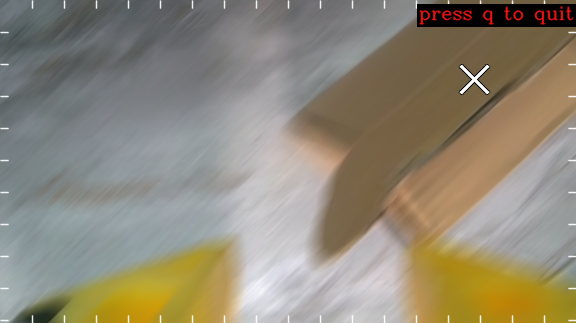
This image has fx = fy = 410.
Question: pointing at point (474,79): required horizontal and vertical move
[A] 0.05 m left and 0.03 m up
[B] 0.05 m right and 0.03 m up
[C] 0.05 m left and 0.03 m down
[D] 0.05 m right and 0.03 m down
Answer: B

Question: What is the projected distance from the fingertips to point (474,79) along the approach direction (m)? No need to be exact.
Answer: 0.05 m

